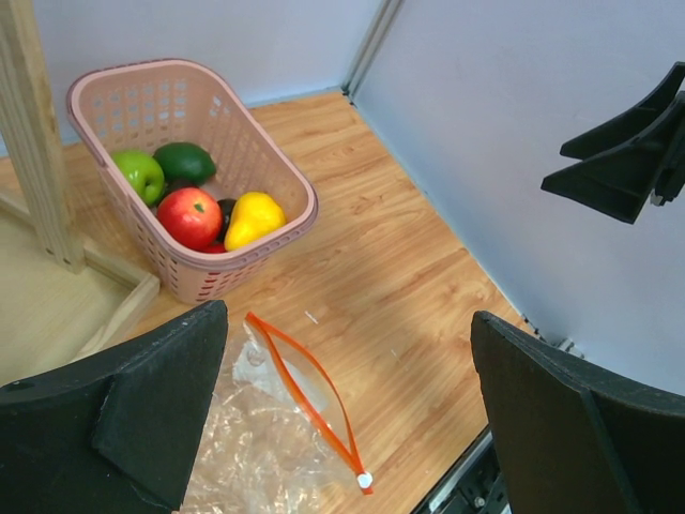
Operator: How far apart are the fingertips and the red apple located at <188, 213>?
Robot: 41.6 centimetres
